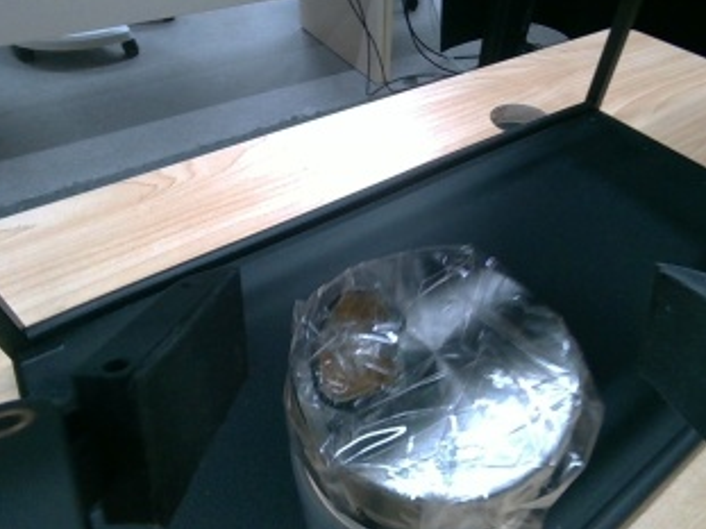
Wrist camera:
Question: I need to know: is the point at (19, 244) nearer the camera than the point at (273, 341) is?
Answer: No

Question: Camera-to-point at (228, 21) range? I need it in centimeters.
Answer: 238.9 centimetres

Question: Report the depth value at the point at (471, 157). I need it in centimeters.
Answer: 39.9 centimetres

Question: Say the depth of the point at (670, 325). I need it in centimeters.
Answer: 8.8 centimetres

